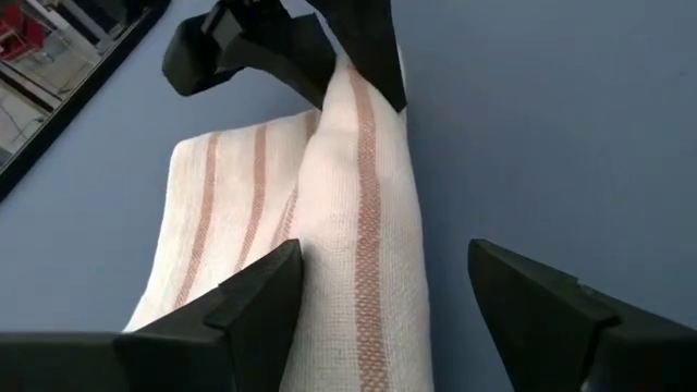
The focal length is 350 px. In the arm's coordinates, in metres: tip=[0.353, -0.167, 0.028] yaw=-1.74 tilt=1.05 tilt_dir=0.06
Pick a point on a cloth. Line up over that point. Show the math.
Cloth: at (243, 191)
Going straight down, the gripper lands at: (408, 298)
Gap right in the picture ~ -0.085 m
Gap up in the picture ~ 0.072 m
Picture right, in the arm's axes = (cos(yaw), sin(yaw)) = (cos(-1.74), sin(-1.74)) = (-0.168, -0.986)
Picture up, in the arm's axes = (-sin(yaw), cos(yaw)) = (0.986, -0.168)
Move = gap right * picture right + gap up * picture up = -0.085 * (-0.168, -0.986) + 0.072 * (0.986, -0.168) = (0.085, 0.072) m
New position = tip + move = (0.353, -0.167) + (0.085, 0.072) = (0.438, -0.095) m
Length of the move = sqrt(0.085**2 + 0.072**2) = 0.111 m
Already lined up (within 0.02 m)? 0.111 >= 0.02, so no
